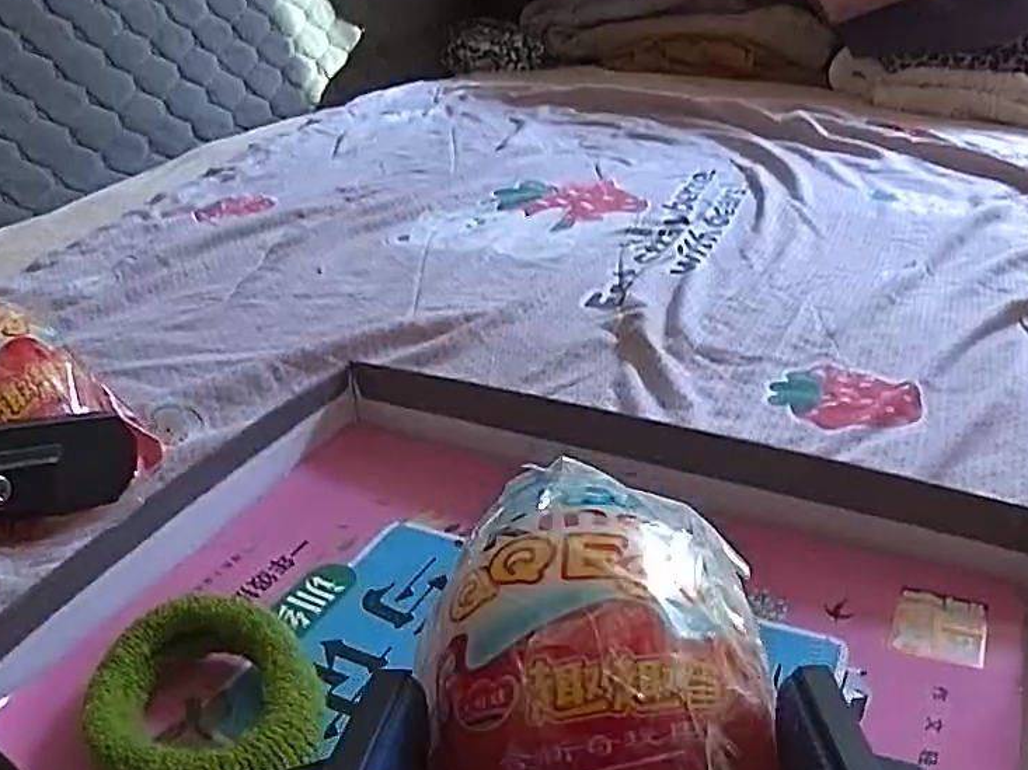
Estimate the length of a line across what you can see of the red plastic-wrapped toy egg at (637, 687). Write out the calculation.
Physical span ≈ 4.8 cm
Edges: (426, 700), (774, 679)
Apparent span = √((774 - 426)² + (700 - 679)²) = 349 px
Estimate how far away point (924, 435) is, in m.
0.36
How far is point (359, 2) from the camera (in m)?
1.06
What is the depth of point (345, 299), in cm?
47.0
